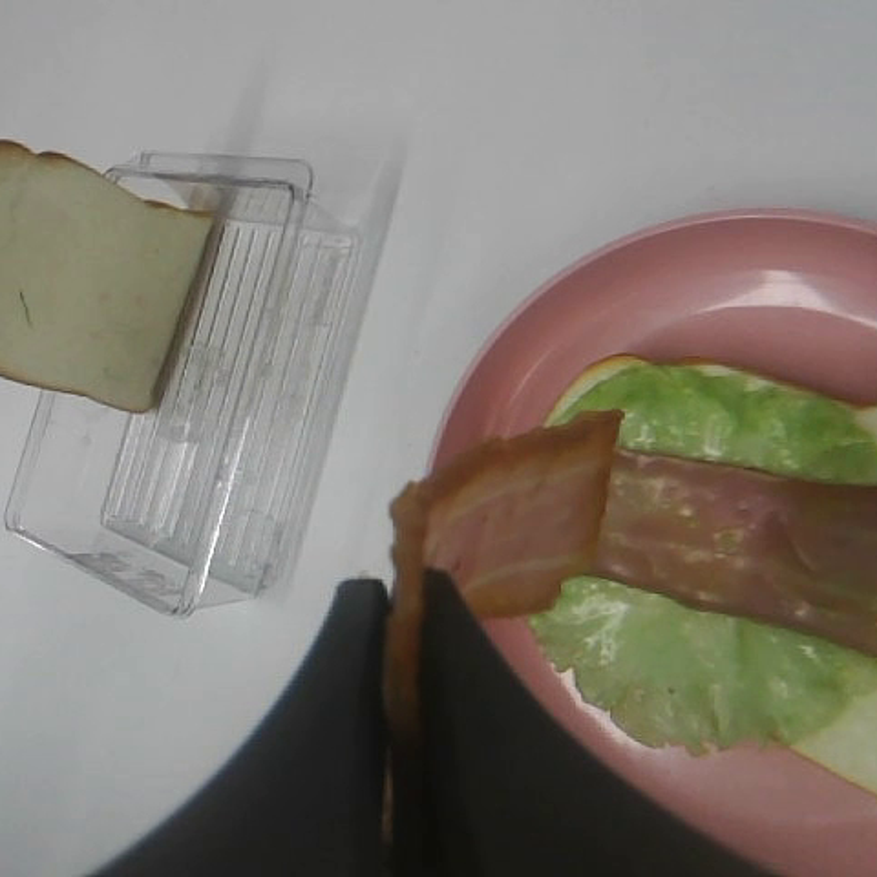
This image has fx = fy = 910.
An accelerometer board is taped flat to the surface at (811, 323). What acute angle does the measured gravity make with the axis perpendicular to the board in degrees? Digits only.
1
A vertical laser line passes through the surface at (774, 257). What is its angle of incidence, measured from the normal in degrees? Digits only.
50
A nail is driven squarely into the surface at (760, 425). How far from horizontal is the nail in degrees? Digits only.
89
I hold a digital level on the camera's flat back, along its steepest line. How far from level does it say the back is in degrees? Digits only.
32
